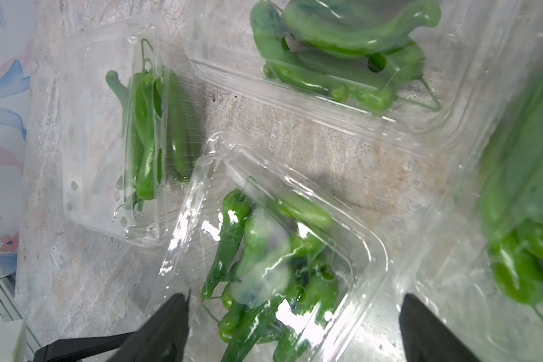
Input: need to line the fingers up with the small green peppers @ (351,30), which way, left or right?
(A) right
(B) left
Output: A
Input: How far ahead along the tool axis is the small green peppers @ (351,30) from the TCP?
(A) 98 millimeters
(B) 51 millimeters
(C) 26 millimeters
Output: A
